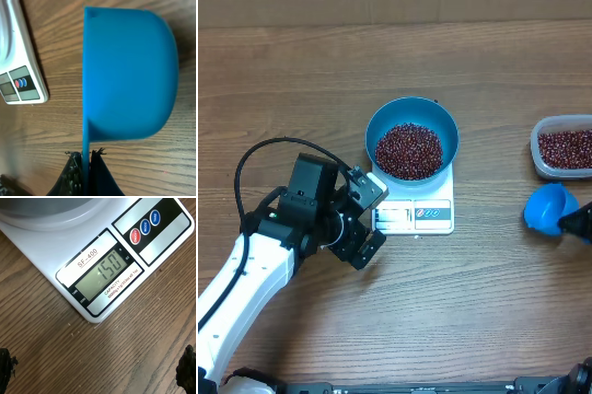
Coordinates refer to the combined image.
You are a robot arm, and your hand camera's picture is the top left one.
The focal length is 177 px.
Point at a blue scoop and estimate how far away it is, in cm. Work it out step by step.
Position in the image: (127, 76)
Edge pixels: (82, 95), (176, 95)
Apparent size = 176 − 82 = 94 px
Physical size ≈ 4.7 cm
Depth = focal length × physical size / apparent size = 177 × 4.7 / 94 = 8.8 cm
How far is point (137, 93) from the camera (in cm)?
8.4
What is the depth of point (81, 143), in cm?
26.1
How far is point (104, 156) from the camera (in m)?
0.235
